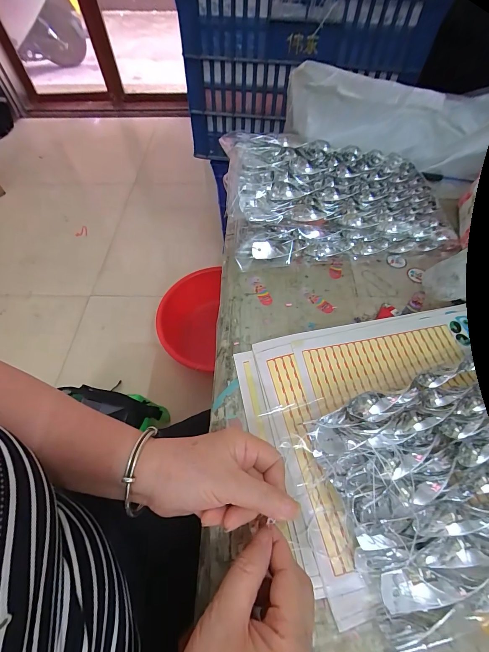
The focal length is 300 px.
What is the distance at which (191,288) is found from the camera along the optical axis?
44.26 inches

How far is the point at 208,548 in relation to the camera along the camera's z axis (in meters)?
0.252

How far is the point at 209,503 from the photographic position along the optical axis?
21.5 centimetres

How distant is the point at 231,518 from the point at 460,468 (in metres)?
0.193

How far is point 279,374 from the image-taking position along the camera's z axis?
1.056 feet

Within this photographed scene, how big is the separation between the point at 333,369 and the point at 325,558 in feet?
0.546

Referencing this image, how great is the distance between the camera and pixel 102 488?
23.0cm

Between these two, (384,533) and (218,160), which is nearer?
(384,533)

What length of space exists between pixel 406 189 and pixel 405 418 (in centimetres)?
35.8

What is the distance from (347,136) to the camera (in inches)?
22.58

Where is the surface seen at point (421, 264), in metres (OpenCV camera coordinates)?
(0.250, -0.086, 0.424)

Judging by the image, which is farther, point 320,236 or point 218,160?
point 218,160

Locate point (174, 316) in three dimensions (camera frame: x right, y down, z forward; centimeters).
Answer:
(-26.4, -3.6, 113.4)

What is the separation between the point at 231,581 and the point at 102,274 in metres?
1.397

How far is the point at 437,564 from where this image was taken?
0.720 feet

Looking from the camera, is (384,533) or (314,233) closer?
(384,533)

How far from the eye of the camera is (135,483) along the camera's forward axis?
0.715 feet

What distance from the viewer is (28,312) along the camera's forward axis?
3.902 ft

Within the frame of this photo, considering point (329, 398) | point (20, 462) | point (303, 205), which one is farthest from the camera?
point (303, 205)

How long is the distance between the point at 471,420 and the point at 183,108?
8.936 feet

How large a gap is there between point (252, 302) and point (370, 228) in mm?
192

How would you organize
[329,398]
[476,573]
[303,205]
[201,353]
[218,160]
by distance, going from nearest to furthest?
1. [476,573]
2. [329,398]
3. [303,205]
4. [218,160]
5. [201,353]

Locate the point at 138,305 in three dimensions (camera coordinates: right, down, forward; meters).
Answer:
(-0.442, -0.084, 1.244)
